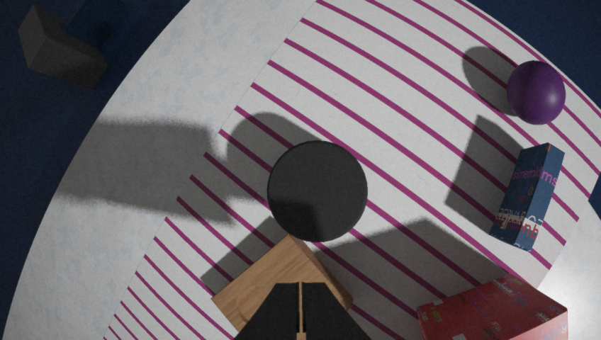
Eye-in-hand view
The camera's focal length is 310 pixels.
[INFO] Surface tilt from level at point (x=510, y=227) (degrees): 90
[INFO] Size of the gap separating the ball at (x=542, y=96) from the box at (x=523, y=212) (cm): 1.3
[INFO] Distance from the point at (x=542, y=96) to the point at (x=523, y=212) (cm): 6.0
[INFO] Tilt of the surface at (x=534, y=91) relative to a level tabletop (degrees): 38
